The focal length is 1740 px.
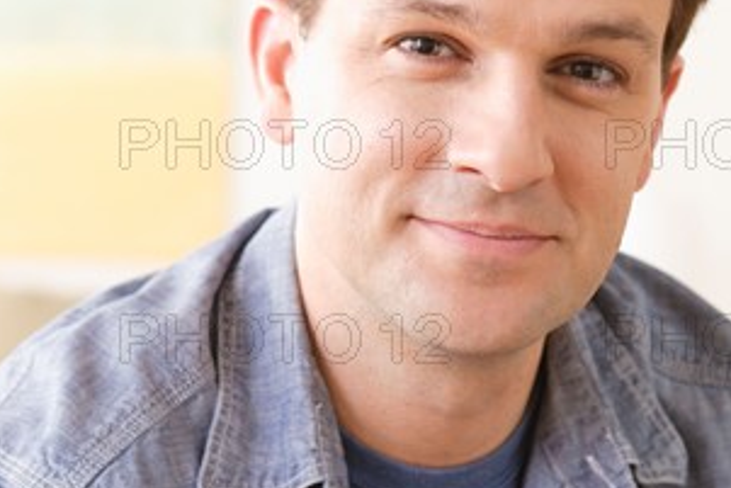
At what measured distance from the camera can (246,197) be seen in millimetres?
6059

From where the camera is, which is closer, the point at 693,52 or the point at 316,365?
the point at 316,365

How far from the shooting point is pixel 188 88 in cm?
604

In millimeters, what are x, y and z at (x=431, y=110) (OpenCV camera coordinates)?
(46, -93, 1214)

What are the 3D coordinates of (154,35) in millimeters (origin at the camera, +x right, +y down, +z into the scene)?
(-733, -725, 6011)

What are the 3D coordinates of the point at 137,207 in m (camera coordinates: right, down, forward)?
(-0.79, -0.13, 5.99)

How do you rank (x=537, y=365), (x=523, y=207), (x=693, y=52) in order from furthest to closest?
(x=693, y=52) > (x=537, y=365) > (x=523, y=207)

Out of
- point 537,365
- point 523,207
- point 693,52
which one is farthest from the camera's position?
point 693,52

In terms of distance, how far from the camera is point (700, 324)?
1506 mm

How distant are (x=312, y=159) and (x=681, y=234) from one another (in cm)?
301

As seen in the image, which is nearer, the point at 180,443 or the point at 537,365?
the point at 180,443

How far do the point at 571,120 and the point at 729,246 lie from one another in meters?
4.53

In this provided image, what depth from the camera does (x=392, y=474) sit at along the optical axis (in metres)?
1.33

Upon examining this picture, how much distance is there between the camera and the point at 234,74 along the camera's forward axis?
6.07 meters

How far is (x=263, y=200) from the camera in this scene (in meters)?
6.05

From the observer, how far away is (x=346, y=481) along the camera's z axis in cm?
127

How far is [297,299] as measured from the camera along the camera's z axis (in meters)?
1.35

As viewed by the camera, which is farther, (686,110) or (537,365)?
(686,110)

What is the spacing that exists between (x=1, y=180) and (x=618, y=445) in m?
4.84

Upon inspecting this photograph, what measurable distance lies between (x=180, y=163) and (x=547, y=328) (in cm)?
481

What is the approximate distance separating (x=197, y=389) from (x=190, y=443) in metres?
0.05

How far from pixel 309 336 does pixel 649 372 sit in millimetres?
308

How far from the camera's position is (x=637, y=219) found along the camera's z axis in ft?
12.0
